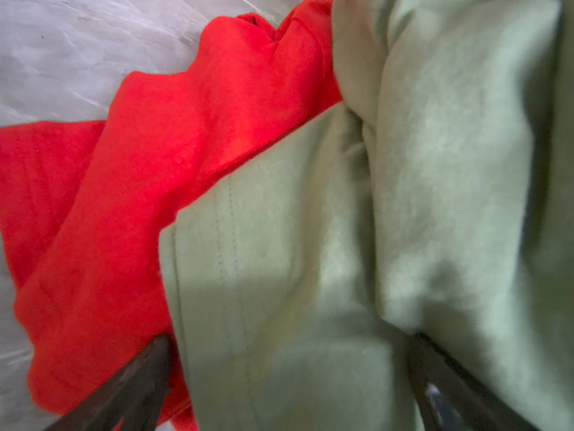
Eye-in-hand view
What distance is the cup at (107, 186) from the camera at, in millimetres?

I can't find the cup in this picture.

Locate the red cloth and estimate the distance from the camera (millimetres).

(133, 168), 119 mm

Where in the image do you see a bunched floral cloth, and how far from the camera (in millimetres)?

I can't tell, because I don't see any bunched floral cloth.

